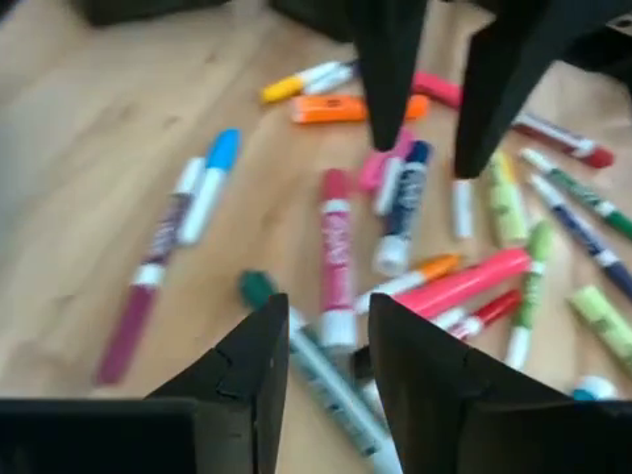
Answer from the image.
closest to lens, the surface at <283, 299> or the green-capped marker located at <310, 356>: the surface at <283, 299>
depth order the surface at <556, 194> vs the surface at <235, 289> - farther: the surface at <556, 194>
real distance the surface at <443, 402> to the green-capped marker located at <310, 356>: 6 inches
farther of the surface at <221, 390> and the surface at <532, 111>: the surface at <532, 111>
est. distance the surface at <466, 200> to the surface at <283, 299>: 10 inches
